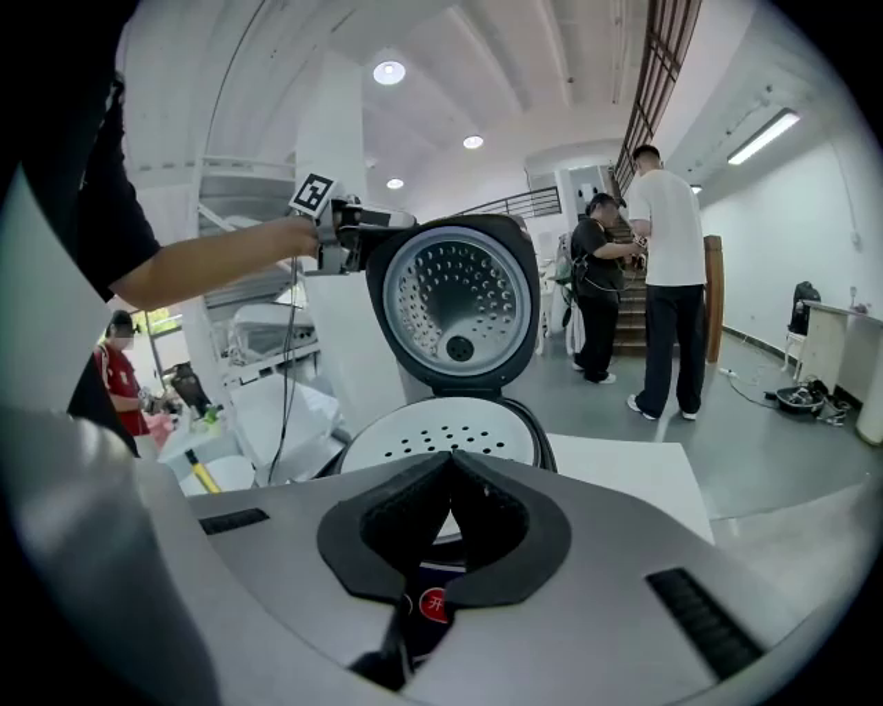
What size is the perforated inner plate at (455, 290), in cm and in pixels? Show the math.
Real size ≈ 23.3 cm
Edges: (456, 226), (456, 375)
Apparent size = 375 - 226 = 149 px
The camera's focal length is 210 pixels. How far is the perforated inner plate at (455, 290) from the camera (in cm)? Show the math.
Distance = focal length · real size / apparent size = 210 · 23.3 / 149 = 32.8 cm
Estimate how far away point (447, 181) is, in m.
5.628
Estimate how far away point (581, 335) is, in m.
2.057
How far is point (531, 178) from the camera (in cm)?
522.0
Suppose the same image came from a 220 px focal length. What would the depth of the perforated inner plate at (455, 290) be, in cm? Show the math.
Distance = focal length · real size / apparent size = 220 · 23.3 / 149 = 34.4 cm
